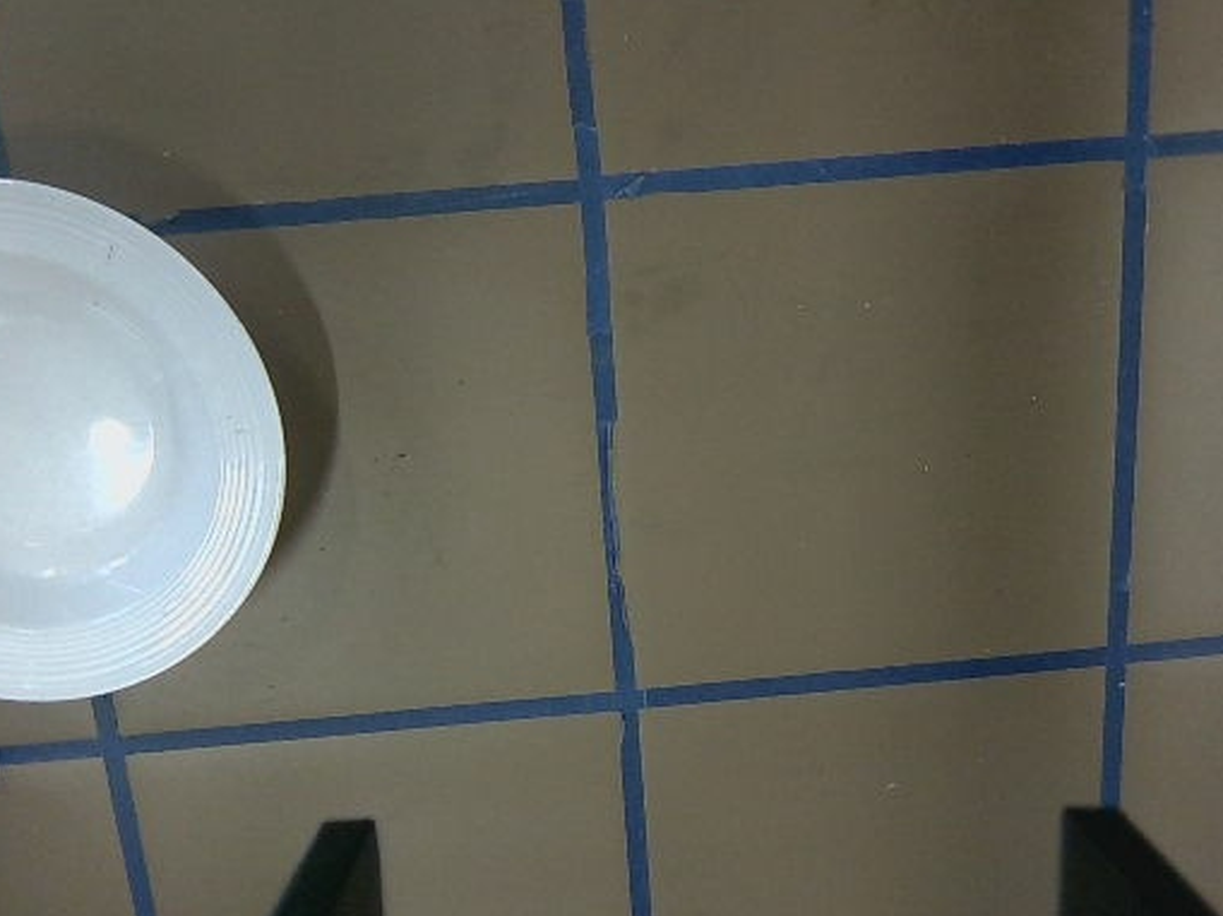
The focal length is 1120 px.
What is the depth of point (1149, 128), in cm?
48.2
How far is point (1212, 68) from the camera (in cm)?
47.7
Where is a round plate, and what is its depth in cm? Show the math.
Location: (51, 474)
Endpoints: (70, 193), (70, 698)
Span in pixels = 698 - 193 = 505 px
Actual span ≈ 21.6 cm
Distance from the camera = focal length × actual span / span in pixels = 1120 × 21.6 / 505 = 47.9 cm
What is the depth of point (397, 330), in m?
0.49
